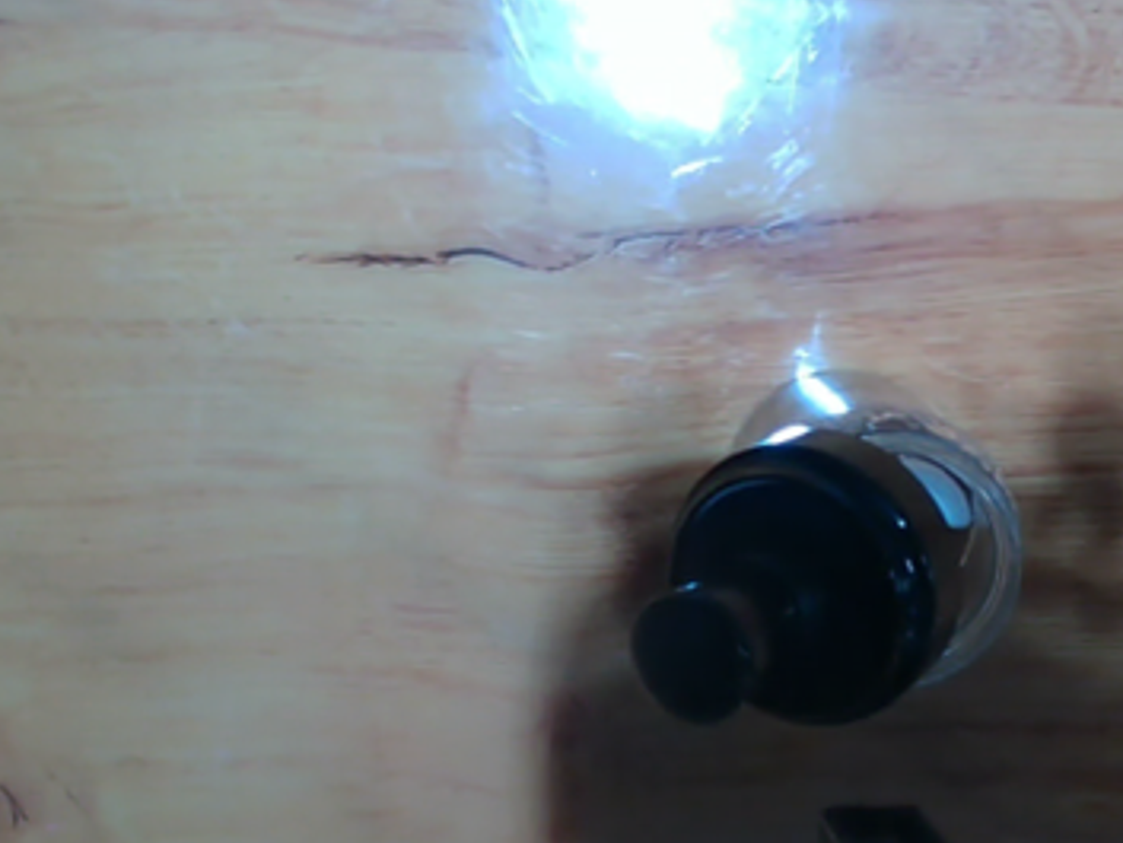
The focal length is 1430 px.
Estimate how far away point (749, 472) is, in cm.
30.7
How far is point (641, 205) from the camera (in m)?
0.406
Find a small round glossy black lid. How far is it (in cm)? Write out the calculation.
Pixel: (800, 615)
Opposite edges: (675, 538), (939, 648)
Size in the image = √((939 − 675)² + (648 − 538)²) = 286 px
True size ≈ 6.1 cm
Depth = focal length × true size ÷ size in the image = 1430 × 6.1 ÷ 286 = 30.5 cm
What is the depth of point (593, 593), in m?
0.429
